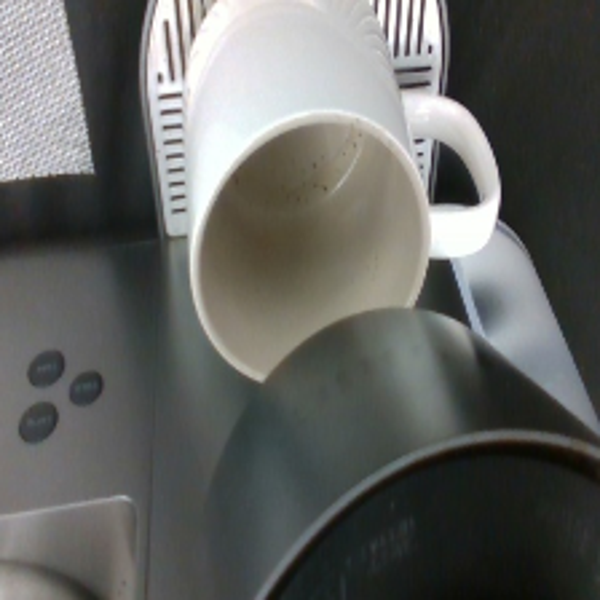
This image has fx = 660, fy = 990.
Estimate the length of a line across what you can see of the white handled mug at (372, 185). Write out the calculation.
Actual size ≈ 13.1 cm
Edge pixels: (188, 192), (496, 181)
Apparent size = sqrt((496 - 188)^2 + (192 - 181)^2) = 308 px
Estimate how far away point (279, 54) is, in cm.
25.6
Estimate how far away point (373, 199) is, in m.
0.311
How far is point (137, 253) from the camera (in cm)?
35.0
